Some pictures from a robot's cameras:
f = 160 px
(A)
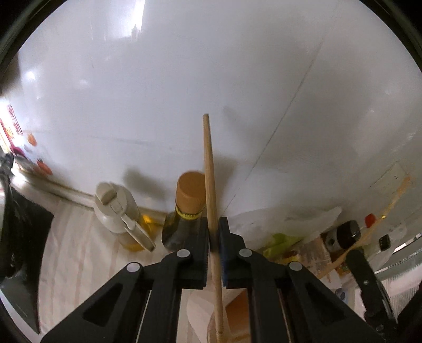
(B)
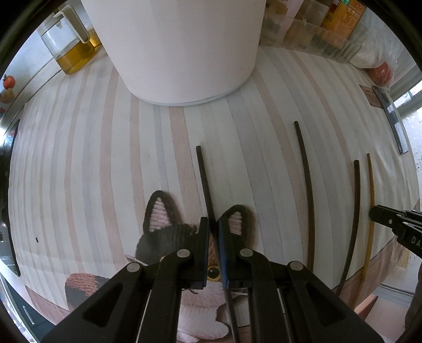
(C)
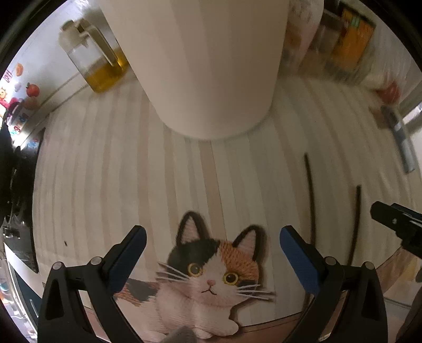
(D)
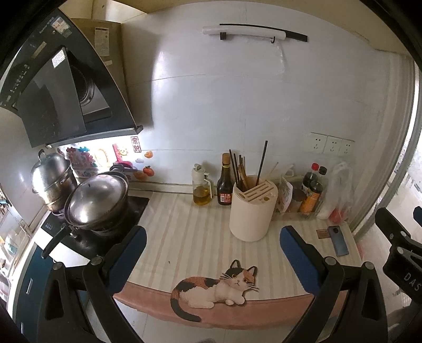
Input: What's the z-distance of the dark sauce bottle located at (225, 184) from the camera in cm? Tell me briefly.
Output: The depth is 66.8 cm.
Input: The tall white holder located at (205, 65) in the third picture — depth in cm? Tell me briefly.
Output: Maybe 8.3 cm.
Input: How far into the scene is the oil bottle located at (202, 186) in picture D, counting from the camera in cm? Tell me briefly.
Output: I'd estimate 68.0 cm.
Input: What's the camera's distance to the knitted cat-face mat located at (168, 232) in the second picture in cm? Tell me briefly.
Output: Roughly 13.5 cm.
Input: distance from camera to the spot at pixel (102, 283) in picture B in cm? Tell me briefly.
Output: I'd estimate 12.3 cm.
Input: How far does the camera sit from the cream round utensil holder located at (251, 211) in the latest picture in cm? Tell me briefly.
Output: The depth is 47.8 cm.
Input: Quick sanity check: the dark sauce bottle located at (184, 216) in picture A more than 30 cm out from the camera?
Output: no
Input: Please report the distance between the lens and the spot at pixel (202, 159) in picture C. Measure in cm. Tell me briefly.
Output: Its depth is about 19.0 cm.
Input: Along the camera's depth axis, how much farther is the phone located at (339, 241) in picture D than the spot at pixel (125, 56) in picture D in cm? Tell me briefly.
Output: It's 10.6 cm farther away.
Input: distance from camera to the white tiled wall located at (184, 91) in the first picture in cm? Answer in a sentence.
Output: The white tiled wall located at (184, 91) in the first picture sits about 12.4 cm away.
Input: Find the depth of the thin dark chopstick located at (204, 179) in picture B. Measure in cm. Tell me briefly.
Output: The depth is 14.3 cm.
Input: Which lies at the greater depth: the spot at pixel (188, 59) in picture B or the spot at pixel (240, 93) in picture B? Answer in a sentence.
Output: The spot at pixel (240, 93) in picture B is the farther one.
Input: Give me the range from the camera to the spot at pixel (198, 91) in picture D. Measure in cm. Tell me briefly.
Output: It's roughly 50.5 cm from the lens.
